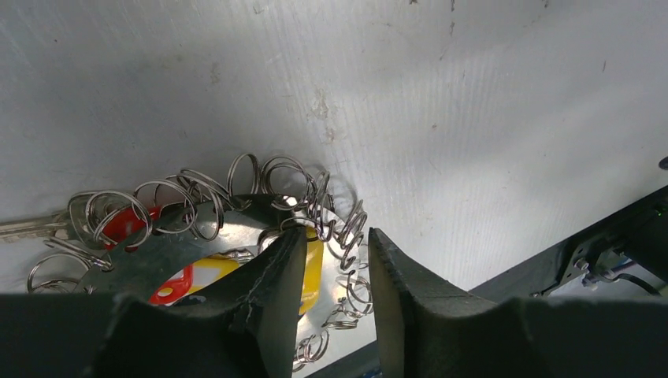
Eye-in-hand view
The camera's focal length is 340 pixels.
**Question:** What's the camera depth reading for the silver blade near (24, 228)? Roughly is fine. Write numbers in words.
**Answer:** twelve centimetres

**Question:** What's the camera depth reading for the yellow key near (313, 272)? Roughly is fine. Write numbers in words.
**Answer:** seventeen centimetres

**Question:** What's the camera depth reading for the point at (96, 250)? Roughly is fine. Write numbers in words.
**Answer:** thirteen centimetres

**Question:** What's the camera depth reading for the point at (440, 201)? Roughly is fine. Write numbers in words.
**Answer:** twenty centimetres

**Question:** What's the camera depth reading for the point at (194, 232)? Roughly is fine. Write numbers in words.
**Answer:** thirteen centimetres

**Question:** What's the camera depth reading for the point at (582, 294)? Roughly is fine. Write numbers in words.
**Answer:** forty-three centimetres

**Question:** Depth reading at the point at (234, 205)? Roughly is fine. Write numbers in words.
**Answer:** thirteen centimetres

